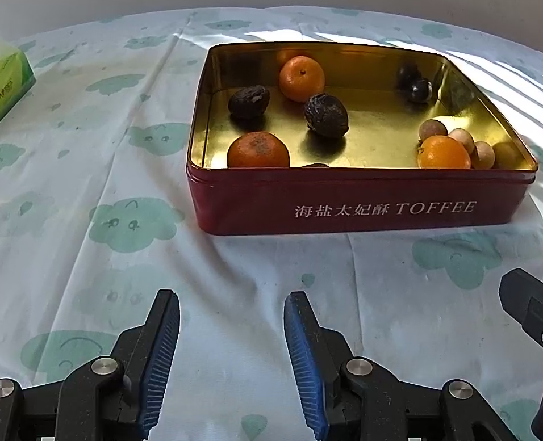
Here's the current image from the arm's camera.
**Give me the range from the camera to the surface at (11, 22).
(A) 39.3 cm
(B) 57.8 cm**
(B)

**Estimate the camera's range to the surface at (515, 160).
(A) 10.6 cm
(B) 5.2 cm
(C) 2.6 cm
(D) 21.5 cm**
(D)

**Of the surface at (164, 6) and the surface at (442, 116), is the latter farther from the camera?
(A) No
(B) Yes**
(A)

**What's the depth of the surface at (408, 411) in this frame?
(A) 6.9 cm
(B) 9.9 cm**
(A)

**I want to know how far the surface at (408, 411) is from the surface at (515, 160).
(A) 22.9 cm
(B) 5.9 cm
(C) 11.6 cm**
(A)

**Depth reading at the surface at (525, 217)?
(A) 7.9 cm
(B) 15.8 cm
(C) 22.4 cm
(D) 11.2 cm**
(C)

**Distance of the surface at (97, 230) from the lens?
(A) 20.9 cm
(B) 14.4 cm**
(A)

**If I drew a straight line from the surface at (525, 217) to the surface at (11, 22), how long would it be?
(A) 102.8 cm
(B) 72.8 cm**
(A)

